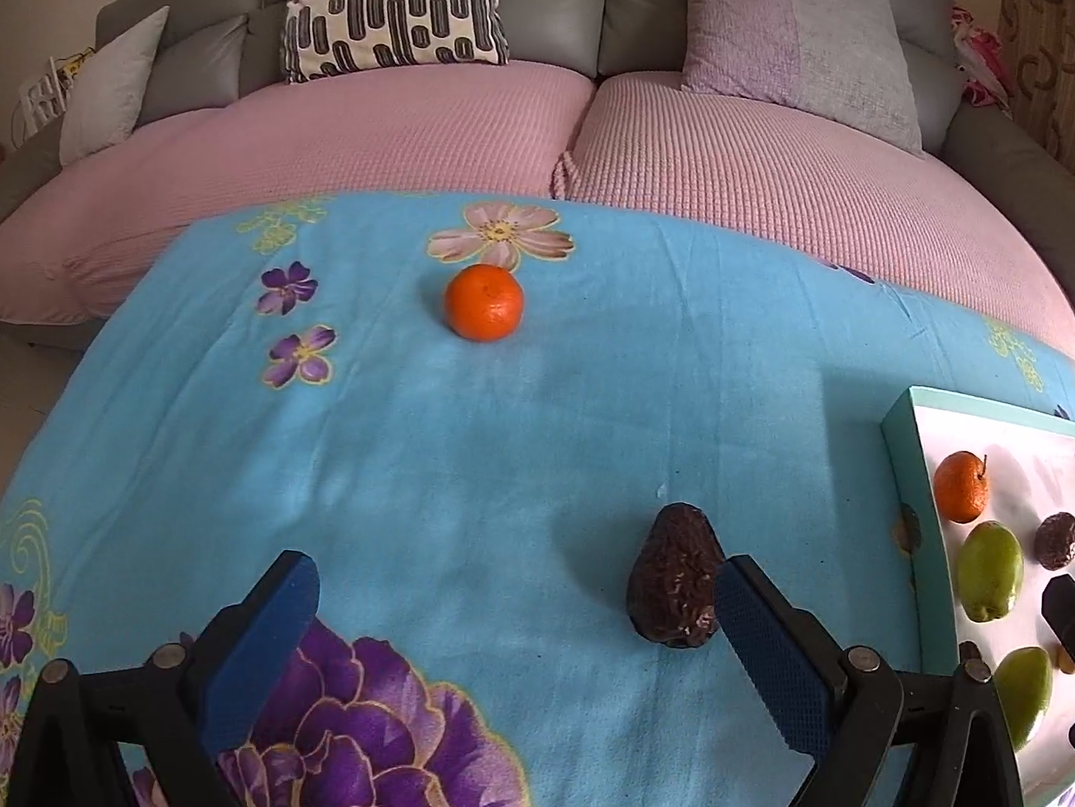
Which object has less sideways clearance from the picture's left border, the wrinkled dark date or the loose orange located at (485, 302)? the loose orange
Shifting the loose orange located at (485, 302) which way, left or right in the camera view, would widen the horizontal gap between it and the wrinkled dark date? left
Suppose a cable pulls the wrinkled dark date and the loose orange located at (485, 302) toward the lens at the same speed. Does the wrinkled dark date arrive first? yes
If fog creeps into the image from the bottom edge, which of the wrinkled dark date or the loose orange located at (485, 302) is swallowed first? the wrinkled dark date
